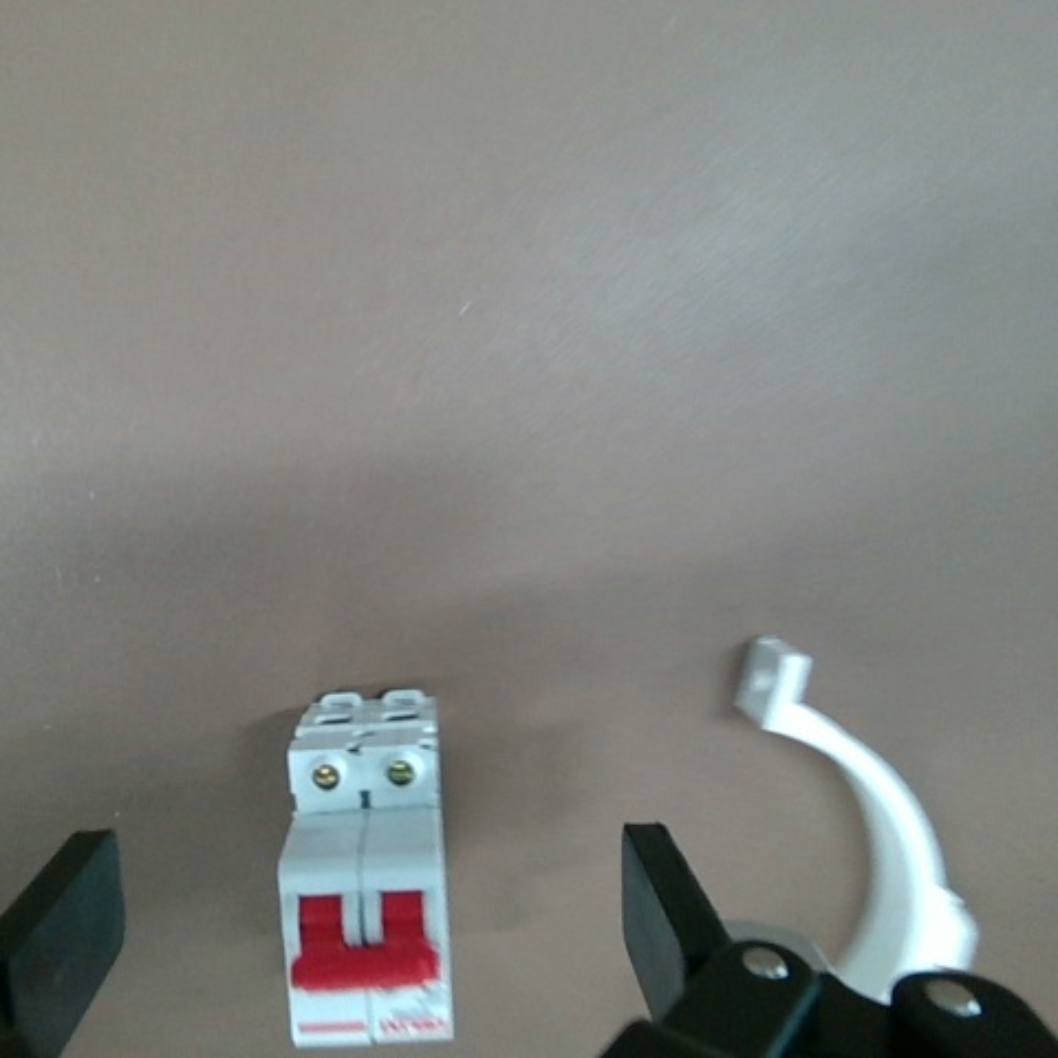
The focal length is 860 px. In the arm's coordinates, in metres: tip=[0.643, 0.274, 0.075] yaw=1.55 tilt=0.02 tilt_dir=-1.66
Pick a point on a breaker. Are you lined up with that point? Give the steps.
Breaker: pixel (362, 893)
Spot straight below the gripper: (385, 763)
Error right in the image ≈ -0.004 m
Error up in the image ≈ -0.020 m
Image right, in the arm's axes = (cos(yaw), sin(yaw)) = (cos(1.55), sin(1.55)) = (0.021, 1.000)
Image up, in the arm's axes = (-sin(yaw), cos(yaw)) = (-1.000, 0.021)
Move = error right × image right + error up × image up = -0.004 × (0.021, 1.000) + (-0.020) × (-1.000, 0.021) = (0.020, -0.004) m
New position = tip + move = (0.643, 0.274) + (0.020, -0.004) = (0.663, 0.270) m
Distance to move = √(0.020² + (-0.004)²) = 0.02040 m
Lined up (within 0.02 m)? 0.02040 ≥ 0.02, so no
